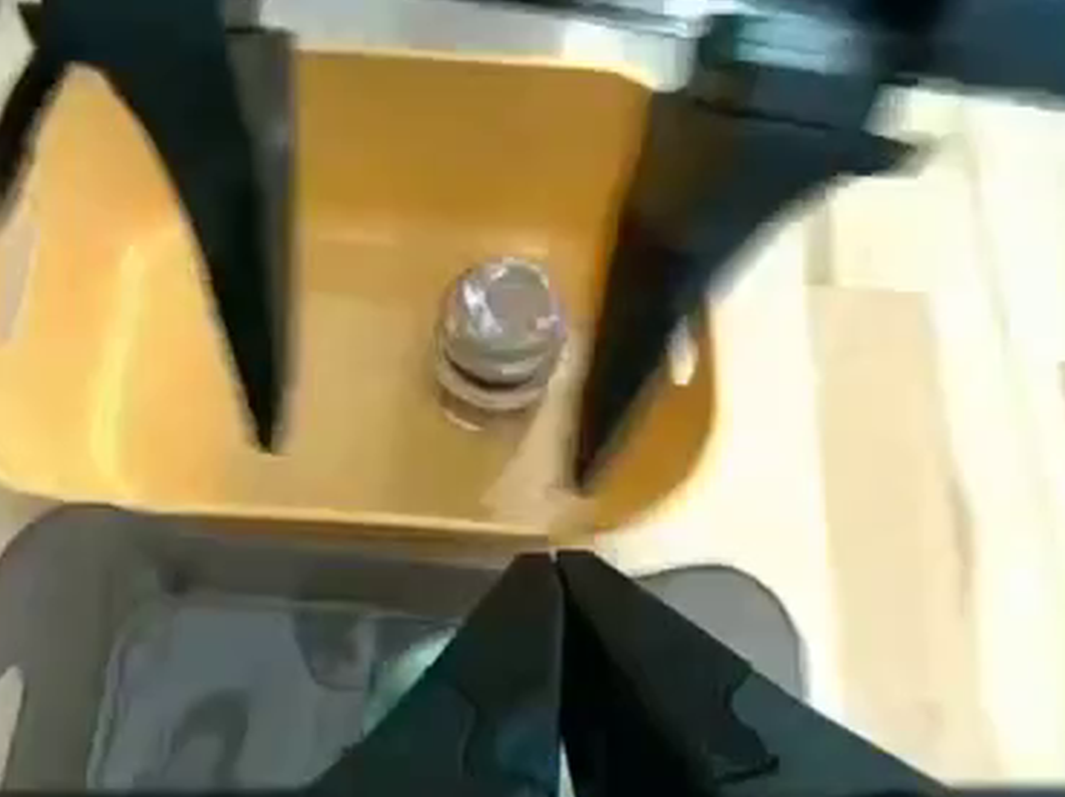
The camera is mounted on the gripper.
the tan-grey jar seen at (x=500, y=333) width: 4.0 cm
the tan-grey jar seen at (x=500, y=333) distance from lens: 28.1 cm
